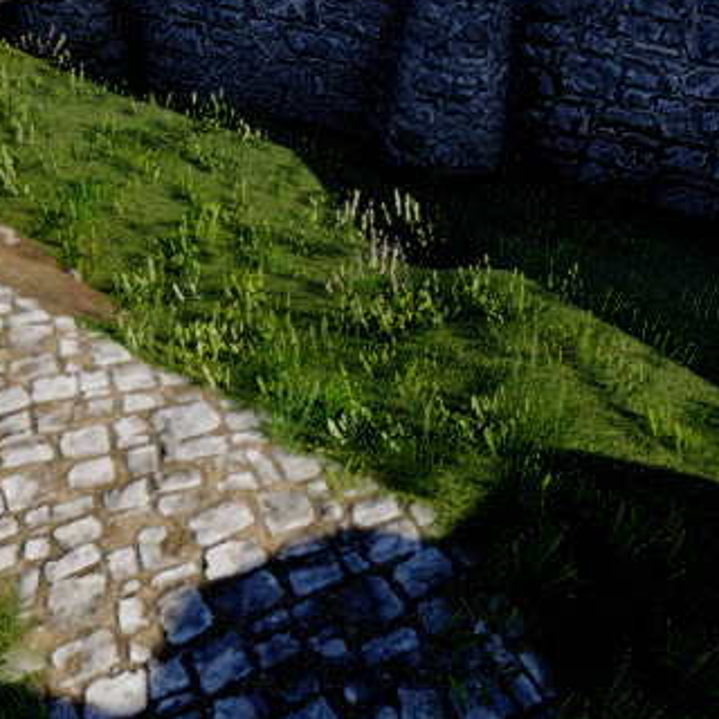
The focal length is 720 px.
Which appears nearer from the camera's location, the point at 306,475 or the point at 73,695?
the point at 73,695

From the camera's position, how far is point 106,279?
899 centimetres

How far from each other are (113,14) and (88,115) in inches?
135

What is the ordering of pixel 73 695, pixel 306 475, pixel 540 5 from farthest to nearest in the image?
1. pixel 540 5
2. pixel 306 475
3. pixel 73 695

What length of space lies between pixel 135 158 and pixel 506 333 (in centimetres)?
713

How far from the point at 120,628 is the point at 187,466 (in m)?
1.33

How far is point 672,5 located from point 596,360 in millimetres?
7787

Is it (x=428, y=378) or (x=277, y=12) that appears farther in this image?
(x=277, y=12)

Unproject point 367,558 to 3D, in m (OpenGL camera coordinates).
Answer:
(0.10, -1.42, -5.36)

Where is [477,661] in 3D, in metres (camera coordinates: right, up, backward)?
(0.80, -1.95, -4.78)

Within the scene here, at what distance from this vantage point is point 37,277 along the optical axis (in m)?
8.02

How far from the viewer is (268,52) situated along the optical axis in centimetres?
1510

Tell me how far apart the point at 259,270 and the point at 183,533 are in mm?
4118

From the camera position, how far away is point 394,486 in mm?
5866

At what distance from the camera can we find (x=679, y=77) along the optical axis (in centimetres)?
1217

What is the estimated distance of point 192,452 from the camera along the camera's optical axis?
5.99m

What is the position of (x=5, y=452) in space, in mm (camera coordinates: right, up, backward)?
(-2632, -676, -5944)

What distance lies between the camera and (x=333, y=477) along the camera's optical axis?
5737 mm

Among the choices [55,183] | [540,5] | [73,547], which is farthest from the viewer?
[540,5]

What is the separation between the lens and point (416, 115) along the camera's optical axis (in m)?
13.0

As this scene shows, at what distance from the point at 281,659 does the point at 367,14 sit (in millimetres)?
12481

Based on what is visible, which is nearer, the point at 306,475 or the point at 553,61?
the point at 306,475

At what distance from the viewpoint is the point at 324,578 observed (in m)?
5.22
